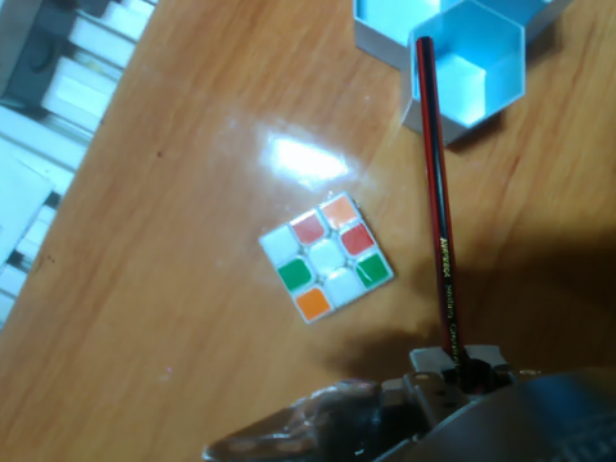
I'd like the distance from the camera to the holder seen at [474, 64]. Report lengths in m.
0.356
Give me the depth of point [327, 177]. Report lengths in m.
0.368
Give me the range from the camera to point [89, 214]. Report lengths in m.
0.380
What's the range from the camera to point [62, 295]? Report lengths in m.
0.382
distance from camera to point [22, 256]? Report lengths in m.
0.387
Estimate depth: point [34, 48]. Report lengths in m.
0.359
Could you estimate how far point [193, 406] is from the camera? Report lengths in m.
0.378
Give the depth of point [388, 163] relative to the camera. Report lengths in m.
0.364
